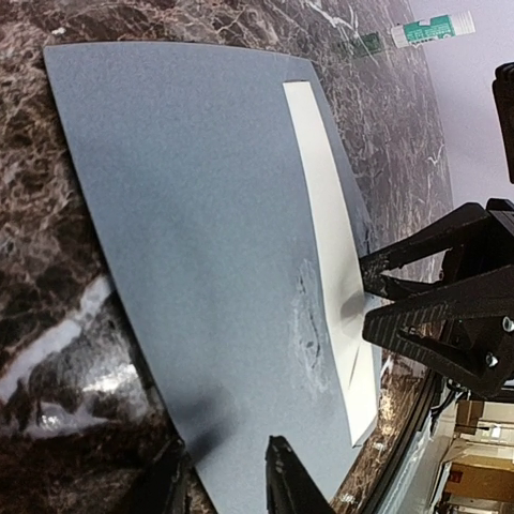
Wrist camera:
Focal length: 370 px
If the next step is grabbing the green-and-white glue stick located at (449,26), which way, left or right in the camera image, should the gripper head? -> right
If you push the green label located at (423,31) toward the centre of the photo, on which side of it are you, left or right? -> right
